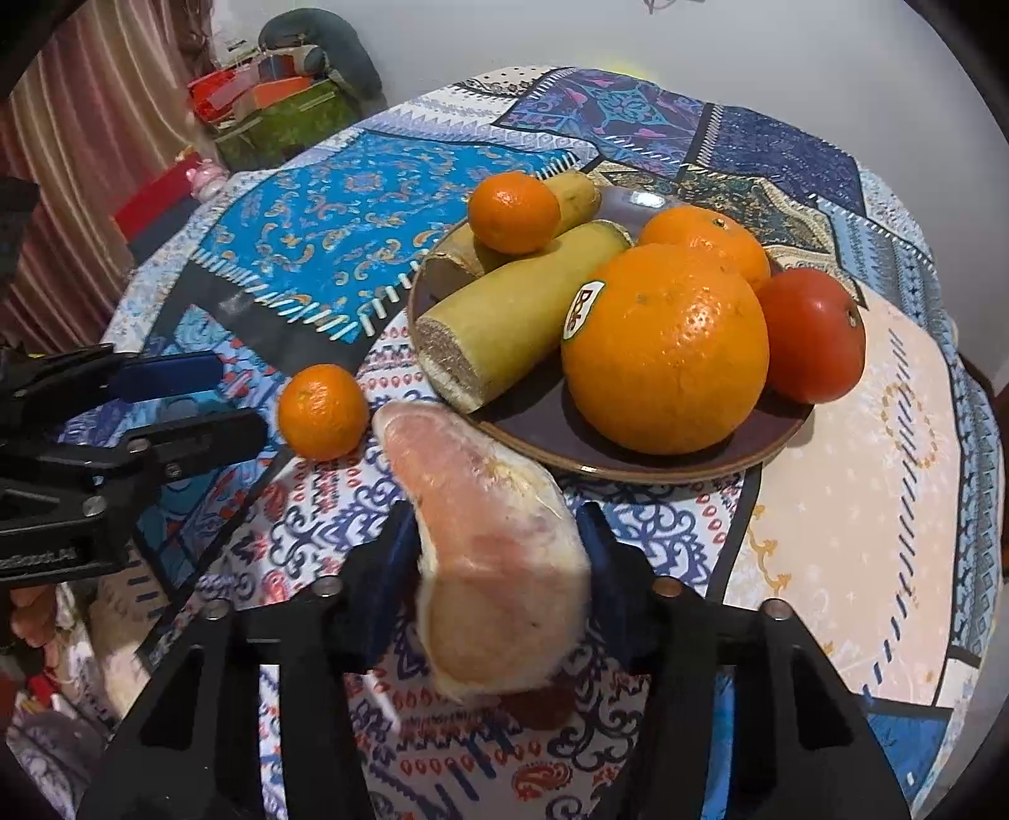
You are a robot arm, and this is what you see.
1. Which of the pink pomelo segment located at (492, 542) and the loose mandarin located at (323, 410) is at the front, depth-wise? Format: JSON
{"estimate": "pink pomelo segment"}
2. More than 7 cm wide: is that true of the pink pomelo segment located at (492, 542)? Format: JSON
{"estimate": false}
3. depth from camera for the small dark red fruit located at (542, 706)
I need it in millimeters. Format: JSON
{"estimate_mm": 92}
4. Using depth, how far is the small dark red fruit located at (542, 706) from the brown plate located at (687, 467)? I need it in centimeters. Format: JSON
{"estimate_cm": 8.5}
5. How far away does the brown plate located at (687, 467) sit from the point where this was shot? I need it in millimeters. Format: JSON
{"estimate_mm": 109}
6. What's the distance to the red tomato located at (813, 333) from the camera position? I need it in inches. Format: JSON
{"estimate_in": 3.6}
